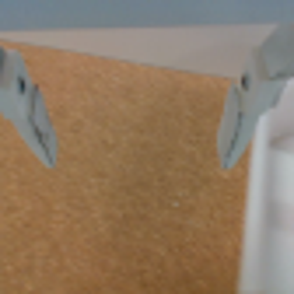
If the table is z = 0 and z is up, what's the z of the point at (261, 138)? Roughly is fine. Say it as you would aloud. Ten centimetres
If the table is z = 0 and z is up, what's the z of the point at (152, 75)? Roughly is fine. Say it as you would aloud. Zero centimetres
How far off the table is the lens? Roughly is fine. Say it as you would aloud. Thirty-eight centimetres
